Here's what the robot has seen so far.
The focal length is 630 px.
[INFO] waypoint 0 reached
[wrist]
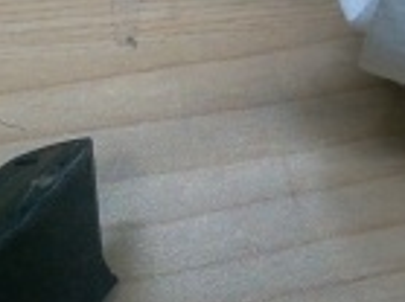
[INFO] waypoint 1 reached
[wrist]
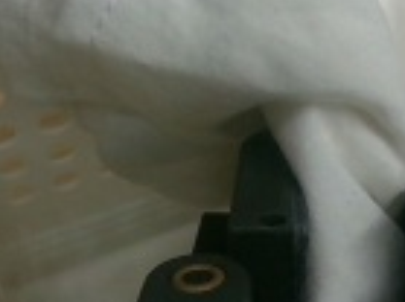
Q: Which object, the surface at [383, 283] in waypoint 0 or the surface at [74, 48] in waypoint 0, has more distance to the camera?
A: surface at [74, 48] in waypoint 0
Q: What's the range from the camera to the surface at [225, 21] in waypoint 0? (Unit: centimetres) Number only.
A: 15.1
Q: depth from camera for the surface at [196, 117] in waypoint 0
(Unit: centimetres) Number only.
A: 14.0
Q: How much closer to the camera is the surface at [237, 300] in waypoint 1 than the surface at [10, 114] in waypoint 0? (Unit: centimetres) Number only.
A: 7.7
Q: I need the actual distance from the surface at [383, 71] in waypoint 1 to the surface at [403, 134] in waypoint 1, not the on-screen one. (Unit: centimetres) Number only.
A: 0.9
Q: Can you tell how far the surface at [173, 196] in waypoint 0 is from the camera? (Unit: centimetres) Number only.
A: 13.3
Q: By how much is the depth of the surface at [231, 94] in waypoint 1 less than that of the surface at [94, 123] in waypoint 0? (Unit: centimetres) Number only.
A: 6.3
